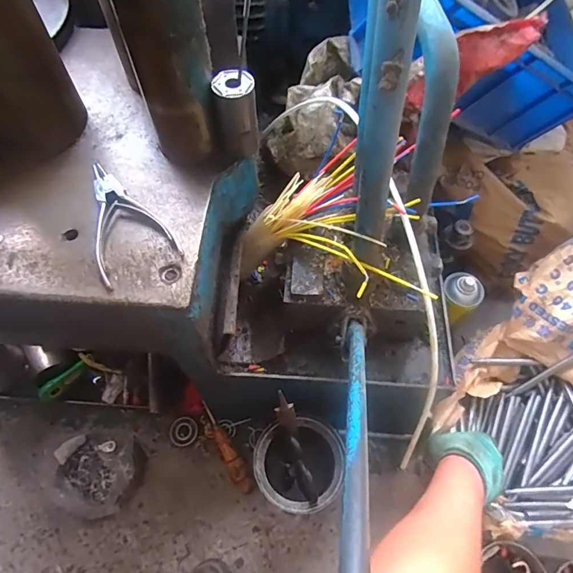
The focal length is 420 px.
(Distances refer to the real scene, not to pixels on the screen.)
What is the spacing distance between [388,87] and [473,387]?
504 millimetres

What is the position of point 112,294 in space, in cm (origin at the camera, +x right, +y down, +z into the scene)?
(-14.5, 0.6, 35.0)

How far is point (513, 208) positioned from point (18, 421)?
92.5 centimetres

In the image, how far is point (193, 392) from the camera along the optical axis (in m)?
0.659

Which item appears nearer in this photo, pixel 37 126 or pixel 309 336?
pixel 37 126

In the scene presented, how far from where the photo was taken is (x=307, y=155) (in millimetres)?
528

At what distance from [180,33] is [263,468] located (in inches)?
19.33

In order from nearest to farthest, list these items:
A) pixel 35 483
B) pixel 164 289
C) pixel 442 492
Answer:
pixel 164 289
pixel 442 492
pixel 35 483

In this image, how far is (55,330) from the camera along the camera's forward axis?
41.1cm

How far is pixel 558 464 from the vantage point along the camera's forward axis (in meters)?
0.605

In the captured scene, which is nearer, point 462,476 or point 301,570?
point 462,476

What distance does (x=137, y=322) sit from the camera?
376 millimetres

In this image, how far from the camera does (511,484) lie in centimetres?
61.2

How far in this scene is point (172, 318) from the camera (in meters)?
0.366

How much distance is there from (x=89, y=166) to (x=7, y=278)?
0.438 feet

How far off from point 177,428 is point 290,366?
297 millimetres

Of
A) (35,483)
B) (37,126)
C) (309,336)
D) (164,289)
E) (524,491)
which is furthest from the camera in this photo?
(35,483)

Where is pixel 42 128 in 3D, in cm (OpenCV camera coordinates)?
(-23.2, -15.1, 39.9)

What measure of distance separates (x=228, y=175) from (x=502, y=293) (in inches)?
24.84

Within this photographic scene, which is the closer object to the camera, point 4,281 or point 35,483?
point 4,281

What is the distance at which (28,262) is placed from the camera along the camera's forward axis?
36.7cm

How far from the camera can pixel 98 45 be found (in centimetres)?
52.4

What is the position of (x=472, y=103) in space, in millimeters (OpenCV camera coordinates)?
(268, -263, 605)
